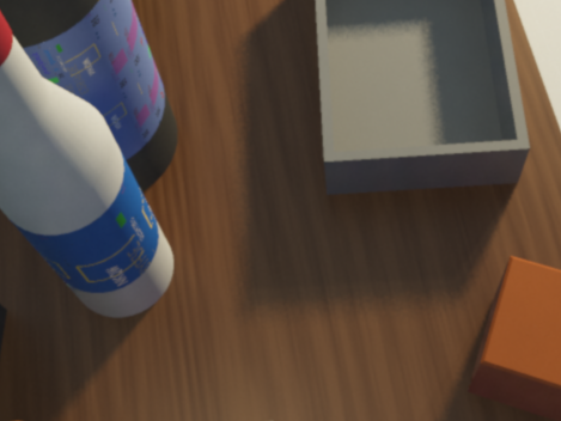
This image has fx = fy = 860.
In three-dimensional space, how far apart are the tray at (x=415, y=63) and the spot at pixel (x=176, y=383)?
0.246 metres

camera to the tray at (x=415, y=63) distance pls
0.542 metres

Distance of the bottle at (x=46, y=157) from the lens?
0.347 metres

